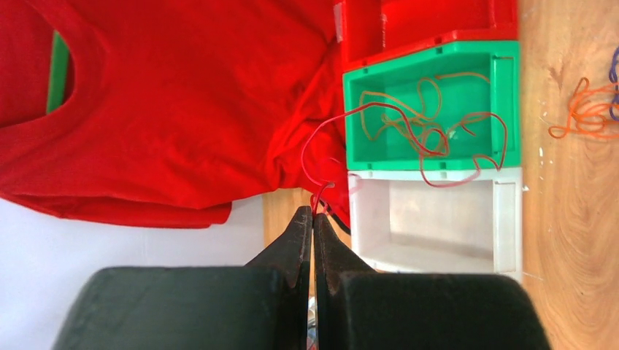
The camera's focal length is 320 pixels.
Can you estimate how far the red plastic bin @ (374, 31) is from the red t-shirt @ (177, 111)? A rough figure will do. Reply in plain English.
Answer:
About 28 cm, straight-line.
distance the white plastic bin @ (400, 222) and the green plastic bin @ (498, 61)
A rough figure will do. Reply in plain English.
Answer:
Just about 23 cm.
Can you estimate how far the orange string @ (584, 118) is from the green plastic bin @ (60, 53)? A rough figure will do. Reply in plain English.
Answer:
Around 51 cm.
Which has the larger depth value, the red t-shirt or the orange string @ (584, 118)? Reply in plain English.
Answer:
My answer is the red t-shirt.
